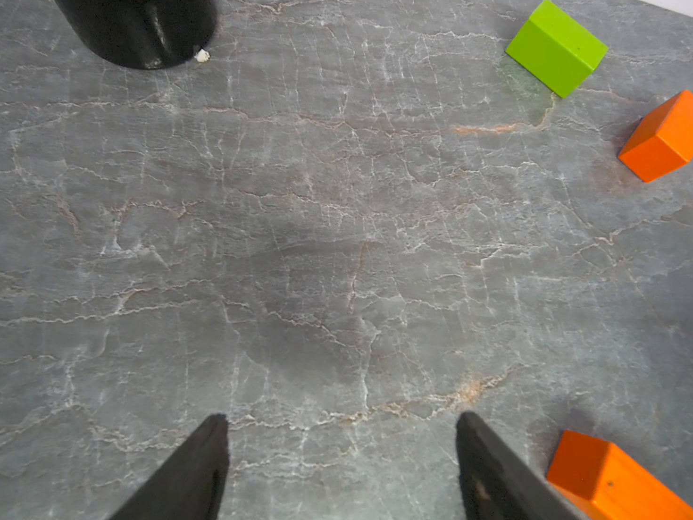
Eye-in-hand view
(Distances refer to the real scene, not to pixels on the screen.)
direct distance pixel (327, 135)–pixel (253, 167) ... 54 mm.
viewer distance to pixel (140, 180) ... 181 mm.
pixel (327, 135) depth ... 212 mm.
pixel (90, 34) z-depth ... 179 mm.
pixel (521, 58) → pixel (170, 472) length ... 327 mm.
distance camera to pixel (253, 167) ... 197 mm.
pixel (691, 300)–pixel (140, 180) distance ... 375 mm.
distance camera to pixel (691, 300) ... 234 mm.
